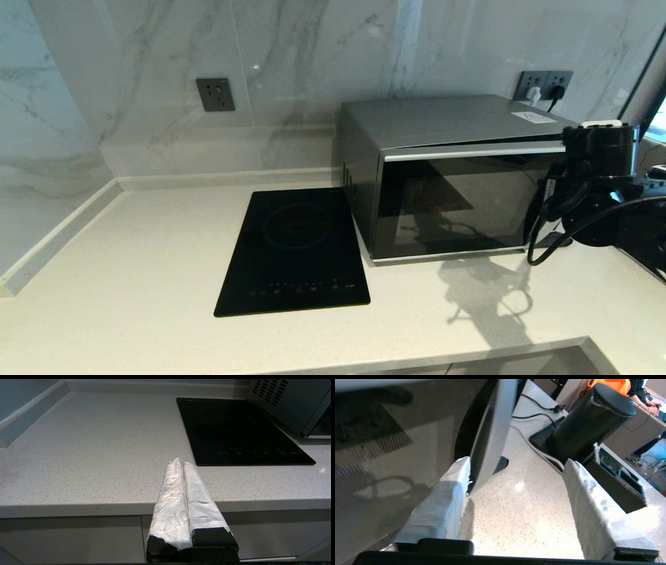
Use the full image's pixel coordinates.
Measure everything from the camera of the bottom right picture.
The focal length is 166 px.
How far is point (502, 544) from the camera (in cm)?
32.8
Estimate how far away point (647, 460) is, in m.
1.99
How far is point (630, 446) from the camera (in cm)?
159.3
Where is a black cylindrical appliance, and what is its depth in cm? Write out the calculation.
Position in the image: (588, 418)
Opposite edges: (574, 408), (602, 440)
Size in the image = √((602 − 574)² + (440 − 408)²) = 43 px
True size ≈ 10.7 cm
Depth = focal length × true size / size in the image = 166 × 10.7 / 43 = 41.3 cm
